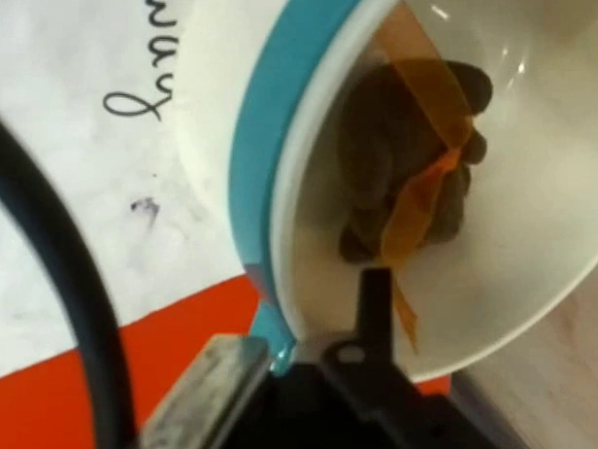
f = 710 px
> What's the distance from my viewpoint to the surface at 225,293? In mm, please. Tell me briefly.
217 mm from the camera.
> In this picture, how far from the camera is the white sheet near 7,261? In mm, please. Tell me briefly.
Roughly 178 mm from the viewpoint.
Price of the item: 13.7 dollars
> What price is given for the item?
13.7 dollars
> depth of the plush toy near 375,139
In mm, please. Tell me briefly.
Approximately 172 mm.
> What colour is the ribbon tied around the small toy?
Orange
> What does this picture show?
A close view from a gripper shows a white bowl-like container with a blue band outside and a small brown toy with an orange ribbon inside, next to a white surface with handwriting and a red area.
